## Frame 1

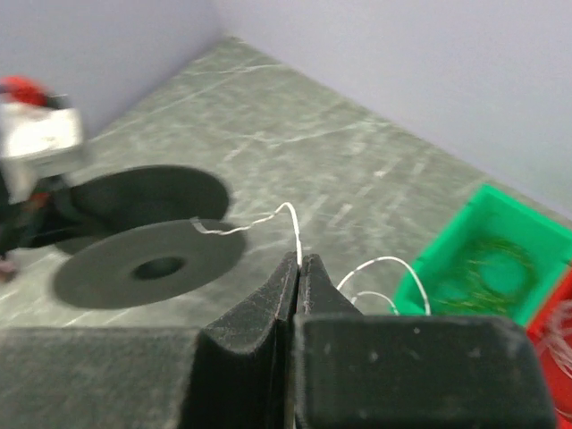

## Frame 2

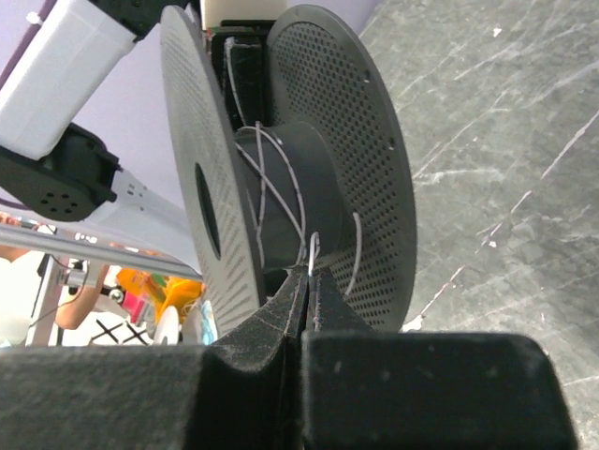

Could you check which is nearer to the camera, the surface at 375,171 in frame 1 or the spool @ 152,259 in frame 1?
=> spool @ 152,259 in frame 1
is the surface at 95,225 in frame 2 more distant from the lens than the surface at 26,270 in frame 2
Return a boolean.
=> false
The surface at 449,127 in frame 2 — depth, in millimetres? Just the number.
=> 487
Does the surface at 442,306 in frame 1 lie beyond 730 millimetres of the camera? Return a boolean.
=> false
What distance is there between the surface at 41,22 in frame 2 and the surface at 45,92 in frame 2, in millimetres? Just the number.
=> 58
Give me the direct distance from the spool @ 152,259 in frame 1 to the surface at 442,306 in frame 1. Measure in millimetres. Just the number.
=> 332
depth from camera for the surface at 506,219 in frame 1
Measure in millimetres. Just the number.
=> 434
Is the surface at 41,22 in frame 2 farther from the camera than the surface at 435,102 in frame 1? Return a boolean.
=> false
